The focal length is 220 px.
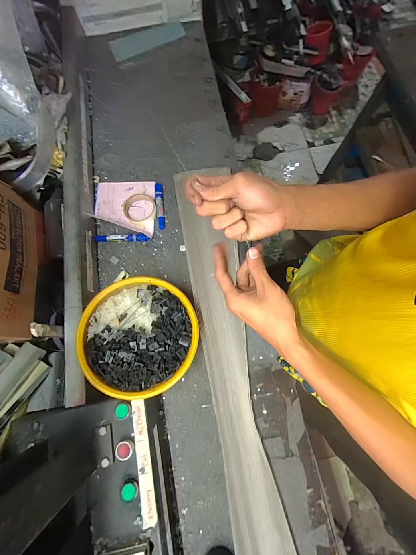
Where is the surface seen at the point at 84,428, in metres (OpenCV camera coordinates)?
(-0.224, 0.273, 0.406)

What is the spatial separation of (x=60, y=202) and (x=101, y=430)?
522 millimetres

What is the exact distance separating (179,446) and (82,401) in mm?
217

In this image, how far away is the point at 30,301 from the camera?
0.45m

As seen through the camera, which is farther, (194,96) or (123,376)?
(194,96)

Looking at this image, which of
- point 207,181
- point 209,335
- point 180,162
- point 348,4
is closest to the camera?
point 207,181

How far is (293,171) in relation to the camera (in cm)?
174.9

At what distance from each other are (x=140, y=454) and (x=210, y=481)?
16.3 centimetres

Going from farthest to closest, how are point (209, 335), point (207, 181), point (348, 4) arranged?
point (348, 4) > point (209, 335) > point (207, 181)

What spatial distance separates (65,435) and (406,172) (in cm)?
70.5

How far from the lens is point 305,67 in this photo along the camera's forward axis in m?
1.66

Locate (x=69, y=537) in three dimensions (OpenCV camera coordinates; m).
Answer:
(-0.207, 0.387, 0.335)

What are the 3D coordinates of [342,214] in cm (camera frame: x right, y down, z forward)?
(18.6, -8.7, 31.0)

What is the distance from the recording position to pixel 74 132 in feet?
1.92

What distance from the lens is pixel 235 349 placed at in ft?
1.66

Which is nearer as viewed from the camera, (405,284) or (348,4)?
(405,284)

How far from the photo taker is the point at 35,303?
1.525 ft

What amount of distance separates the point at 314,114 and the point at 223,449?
2.42 meters

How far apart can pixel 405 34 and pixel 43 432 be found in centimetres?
127.6

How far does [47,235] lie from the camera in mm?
552

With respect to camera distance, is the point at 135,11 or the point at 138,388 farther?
the point at 135,11

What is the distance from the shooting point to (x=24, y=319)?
42.4 centimetres

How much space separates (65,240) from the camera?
50.7 cm
